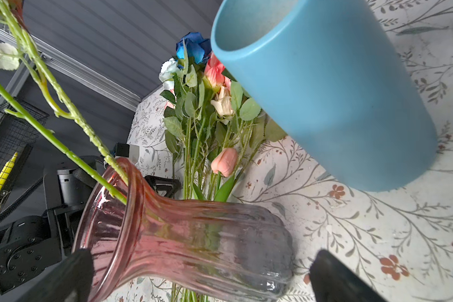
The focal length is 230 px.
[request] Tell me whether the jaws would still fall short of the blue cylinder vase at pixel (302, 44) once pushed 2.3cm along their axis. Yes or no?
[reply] yes
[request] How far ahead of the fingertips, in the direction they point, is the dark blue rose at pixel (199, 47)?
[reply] ~0.353m
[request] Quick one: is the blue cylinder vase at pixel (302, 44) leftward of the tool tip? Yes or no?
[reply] no
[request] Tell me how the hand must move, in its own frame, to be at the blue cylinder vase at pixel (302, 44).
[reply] 0.045m right / 0.076m up / 0.049m forward
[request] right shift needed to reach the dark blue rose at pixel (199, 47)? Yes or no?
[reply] no
